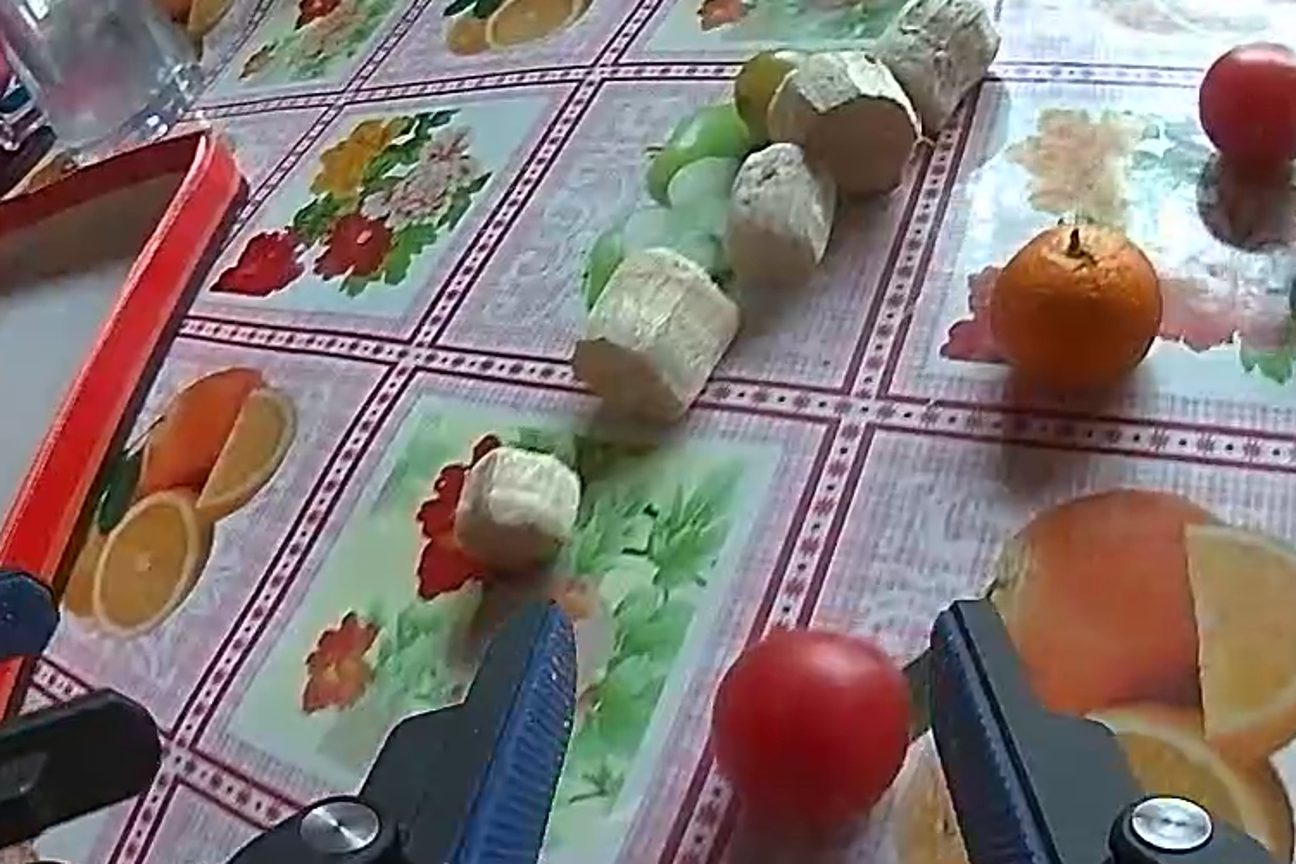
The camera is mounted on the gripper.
For someone standing opposite the camera and facing it, is the red tomato at column 806, row 709 to their right or left of the orange at column 1075, row 304?
A: left B: right
B: right
For the red tomato at column 806, row 709 to have a smaller x coordinate than the orange at column 1075, row 304, which way must the x-axis increase across the image: left or right?
A: right B: left
A: right
Reading the image line by line, starting at the top like a page of text, which of the orange at column 1075, row 304 or the red tomato at column 806, row 709 comes earlier?
A: the orange B: the red tomato
A: the orange
